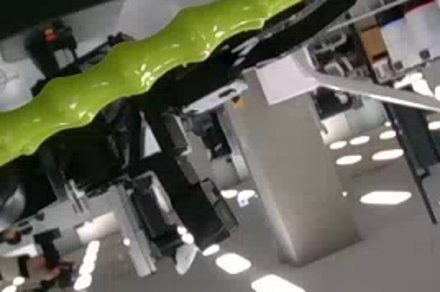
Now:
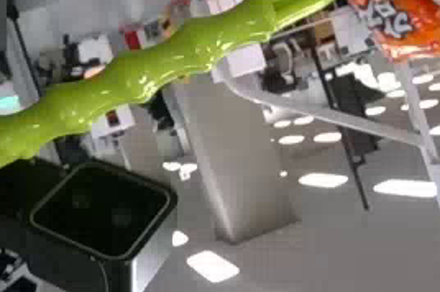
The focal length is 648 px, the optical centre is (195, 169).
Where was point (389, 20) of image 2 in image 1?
out of view
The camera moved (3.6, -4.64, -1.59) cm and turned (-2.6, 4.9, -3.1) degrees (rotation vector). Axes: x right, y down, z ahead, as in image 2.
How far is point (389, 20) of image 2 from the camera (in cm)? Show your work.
In image 1: out of view, so can't triangulate
Depth ~ 79.2 cm
